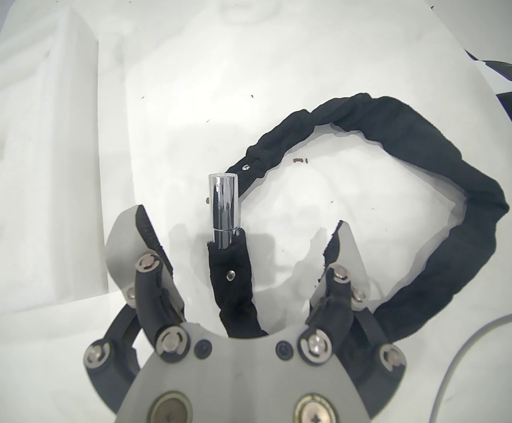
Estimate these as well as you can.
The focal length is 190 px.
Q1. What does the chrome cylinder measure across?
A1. around 0.7 in

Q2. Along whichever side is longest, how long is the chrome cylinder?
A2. around 1.8 in

